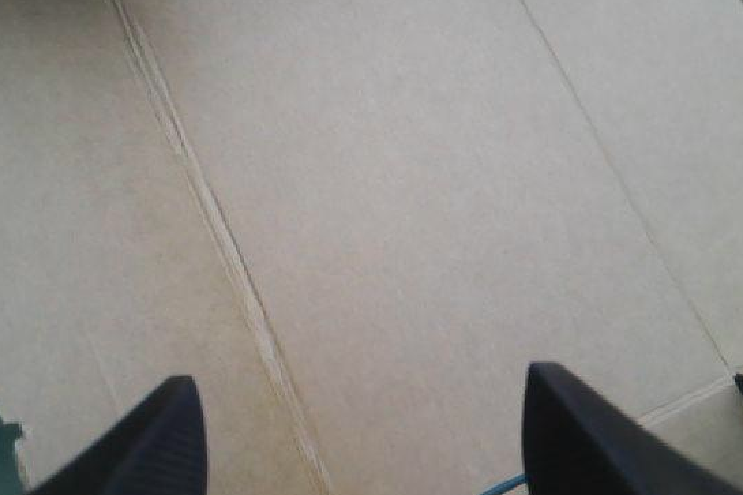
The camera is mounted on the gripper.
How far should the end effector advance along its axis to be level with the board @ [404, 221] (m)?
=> Around 0.185 meters
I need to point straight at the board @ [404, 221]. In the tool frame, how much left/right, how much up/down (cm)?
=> Right by 2.1 centimeters; down by 2.7 centimeters
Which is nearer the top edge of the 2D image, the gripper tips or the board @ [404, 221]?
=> The board @ [404, 221]
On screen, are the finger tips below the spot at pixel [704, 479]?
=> No
